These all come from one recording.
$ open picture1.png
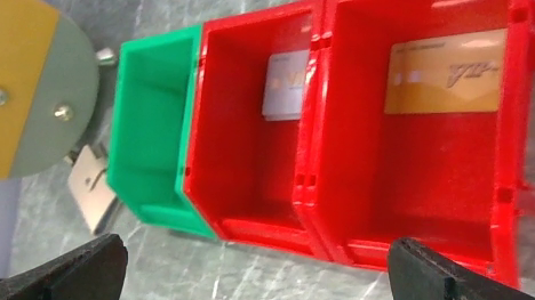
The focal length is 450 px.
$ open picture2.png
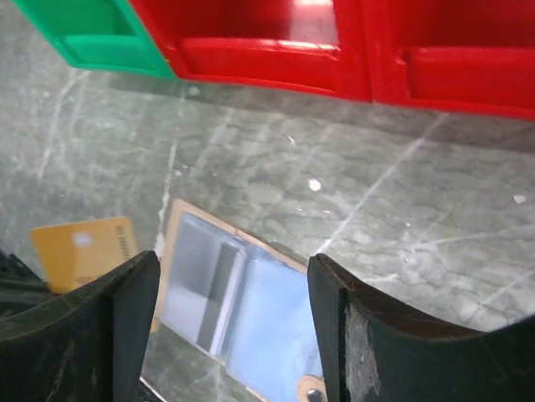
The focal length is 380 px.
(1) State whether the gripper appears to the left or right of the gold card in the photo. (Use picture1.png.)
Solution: left
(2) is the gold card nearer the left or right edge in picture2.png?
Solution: left
